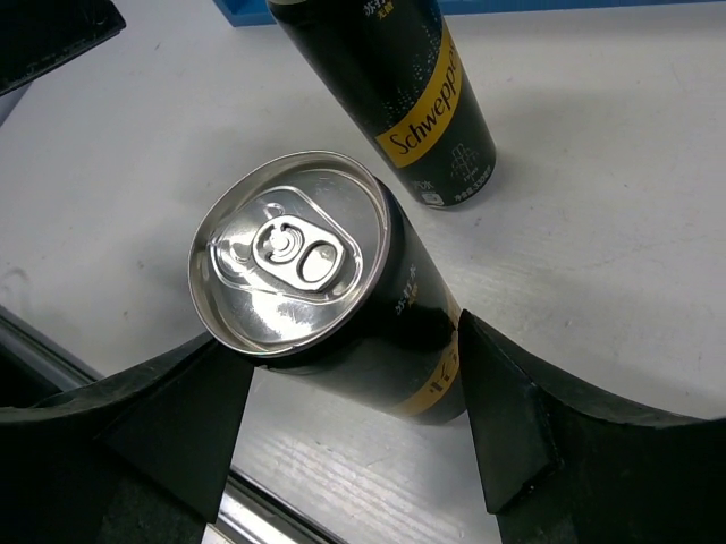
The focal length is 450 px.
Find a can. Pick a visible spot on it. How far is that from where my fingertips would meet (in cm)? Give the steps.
Where the fingertips would meet: at (356, 325), depth ~ 14.9 cm
Can: at (383, 56), depth ~ 16.6 cm
Ahead = object depth - fingertip depth = 16.6 - 14.9 = 1.7 cm
Right of the fingertips ~ 1.0 cm
Down from the fingertips ~ -9.8 cm
Straight-line distance = sqrt(ahead**2 + right**2 + down**2) = sqrt(1.7**2 + 1.0**2 + (-9.8)**2) = 10.0 cm
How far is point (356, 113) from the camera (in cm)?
19.7
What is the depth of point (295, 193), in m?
0.11
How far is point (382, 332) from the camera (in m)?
0.10
